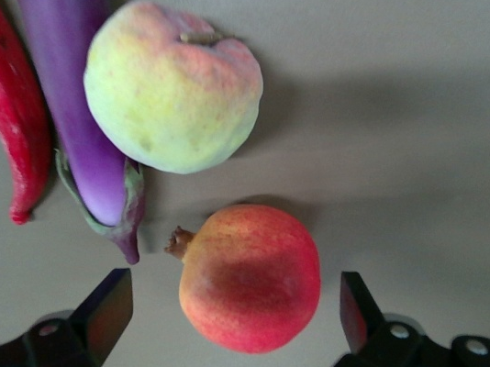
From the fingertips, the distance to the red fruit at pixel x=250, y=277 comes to 0.5 cm.
